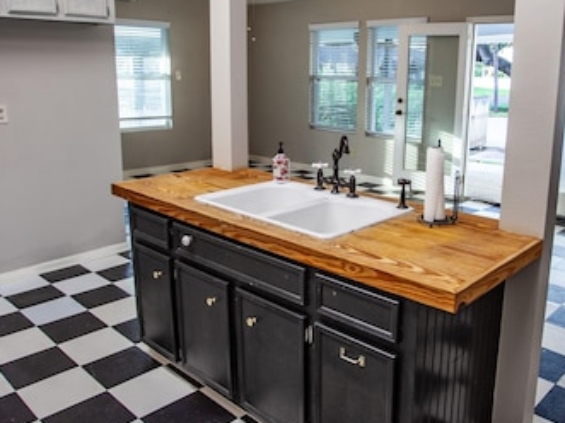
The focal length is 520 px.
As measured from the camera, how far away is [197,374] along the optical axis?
8.06ft

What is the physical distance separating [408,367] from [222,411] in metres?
1.06

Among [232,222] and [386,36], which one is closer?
[232,222]

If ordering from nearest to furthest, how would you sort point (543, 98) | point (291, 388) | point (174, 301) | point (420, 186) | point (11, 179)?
point (543, 98) → point (291, 388) → point (174, 301) → point (11, 179) → point (420, 186)

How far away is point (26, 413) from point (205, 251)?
101cm

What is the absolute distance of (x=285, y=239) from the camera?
5.79ft

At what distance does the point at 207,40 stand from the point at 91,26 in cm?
352

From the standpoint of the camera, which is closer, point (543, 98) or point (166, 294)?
point (543, 98)

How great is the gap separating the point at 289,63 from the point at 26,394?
559cm

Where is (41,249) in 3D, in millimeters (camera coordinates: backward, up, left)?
(-3784, -251, 1622)

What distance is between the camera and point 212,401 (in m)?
2.36

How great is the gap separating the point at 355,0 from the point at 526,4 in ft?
16.1

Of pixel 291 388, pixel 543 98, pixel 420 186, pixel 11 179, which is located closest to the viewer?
pixel 543 98

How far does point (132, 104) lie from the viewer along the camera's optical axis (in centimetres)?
666

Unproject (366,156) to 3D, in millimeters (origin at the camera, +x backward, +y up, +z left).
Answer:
(-6485, 710, -1080)

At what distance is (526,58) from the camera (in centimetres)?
161

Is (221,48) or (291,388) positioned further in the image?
(221,48)

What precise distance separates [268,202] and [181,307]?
0.62 m

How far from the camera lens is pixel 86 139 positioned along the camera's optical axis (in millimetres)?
3828

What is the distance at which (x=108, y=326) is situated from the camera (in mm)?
3051

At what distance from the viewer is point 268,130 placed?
764 centimetres

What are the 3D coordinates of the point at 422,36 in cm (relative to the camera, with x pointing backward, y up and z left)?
(-550, 193, -155)

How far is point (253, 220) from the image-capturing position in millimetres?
1989
